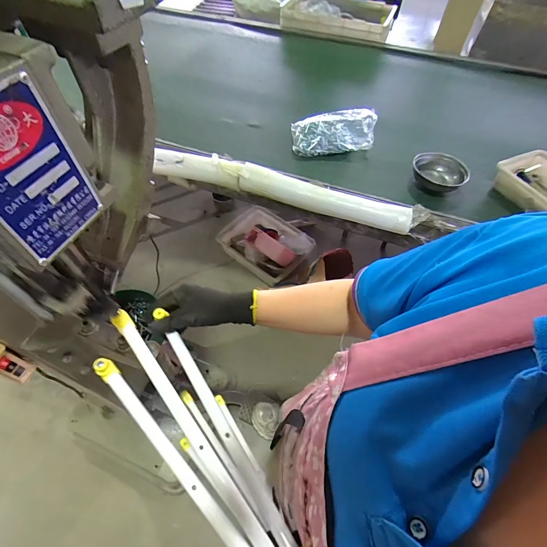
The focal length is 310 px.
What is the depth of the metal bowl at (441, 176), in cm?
90.7
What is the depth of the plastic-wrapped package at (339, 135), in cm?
99.5
